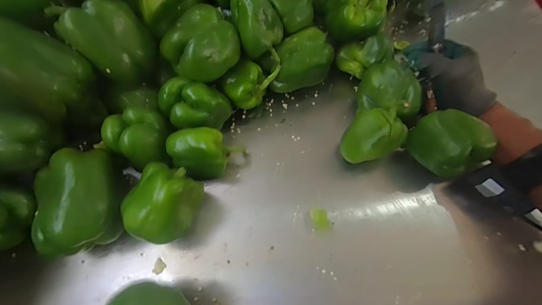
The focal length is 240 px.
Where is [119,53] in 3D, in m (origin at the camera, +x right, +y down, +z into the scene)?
(-0.199, -0.130, 0.313)

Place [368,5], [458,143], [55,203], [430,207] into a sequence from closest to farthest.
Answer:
[55,203] → [458,143] → [430,207] → [368,5]

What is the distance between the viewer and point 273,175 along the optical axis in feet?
1.168

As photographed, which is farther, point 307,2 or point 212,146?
point 307,2

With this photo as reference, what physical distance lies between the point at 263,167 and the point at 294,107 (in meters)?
0.129

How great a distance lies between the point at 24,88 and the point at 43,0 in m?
0.117

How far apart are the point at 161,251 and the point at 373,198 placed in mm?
297

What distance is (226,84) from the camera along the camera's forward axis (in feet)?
1.239

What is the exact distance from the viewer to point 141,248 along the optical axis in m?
0.310

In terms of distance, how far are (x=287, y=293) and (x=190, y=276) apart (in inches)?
4.74

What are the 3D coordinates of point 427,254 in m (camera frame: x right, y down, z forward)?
(0.208, 0.136, 0.316)

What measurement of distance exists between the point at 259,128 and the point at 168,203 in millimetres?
190

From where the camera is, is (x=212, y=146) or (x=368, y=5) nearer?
(x=212, y=146)

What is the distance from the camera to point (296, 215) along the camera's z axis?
33.0 centimetres

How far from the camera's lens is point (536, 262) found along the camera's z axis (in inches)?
12.04

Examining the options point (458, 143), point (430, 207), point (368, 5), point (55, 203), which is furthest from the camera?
point (368, 5)

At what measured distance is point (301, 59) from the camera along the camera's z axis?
0.376m

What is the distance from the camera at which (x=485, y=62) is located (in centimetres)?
74.4

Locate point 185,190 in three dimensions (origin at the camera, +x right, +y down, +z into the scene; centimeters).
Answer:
(-10.3, 4.6, 28.5)

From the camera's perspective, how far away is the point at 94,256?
1.006 feet

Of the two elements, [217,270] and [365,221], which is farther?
[365,221]

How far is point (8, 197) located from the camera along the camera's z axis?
0.276m

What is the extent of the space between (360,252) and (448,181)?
0.169 m
